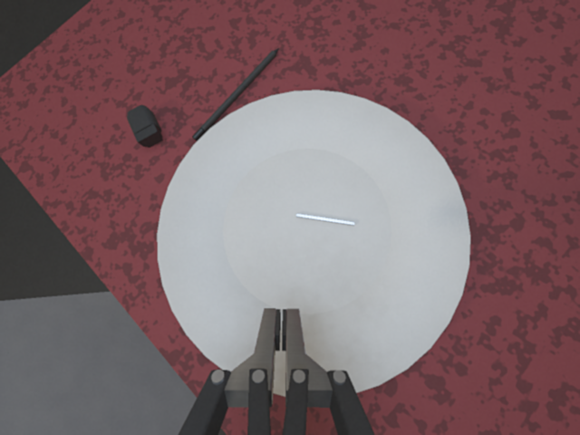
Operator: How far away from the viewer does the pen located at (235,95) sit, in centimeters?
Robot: Around 24.9 cm.
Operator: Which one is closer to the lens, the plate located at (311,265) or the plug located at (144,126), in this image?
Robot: The plate is closest.
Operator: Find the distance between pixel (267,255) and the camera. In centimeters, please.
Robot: The camera is 21.0 cm from pixel (267,255).
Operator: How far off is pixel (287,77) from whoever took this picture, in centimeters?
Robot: Roughly 25.5 cm.
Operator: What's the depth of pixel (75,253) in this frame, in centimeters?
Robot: Somewhere near 106.9 cm.
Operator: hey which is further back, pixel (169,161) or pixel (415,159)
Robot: Pixel (169,161) is further away.
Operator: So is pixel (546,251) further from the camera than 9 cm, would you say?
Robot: yes
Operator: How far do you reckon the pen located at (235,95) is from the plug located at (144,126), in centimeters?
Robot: About 9.5 cm apart.
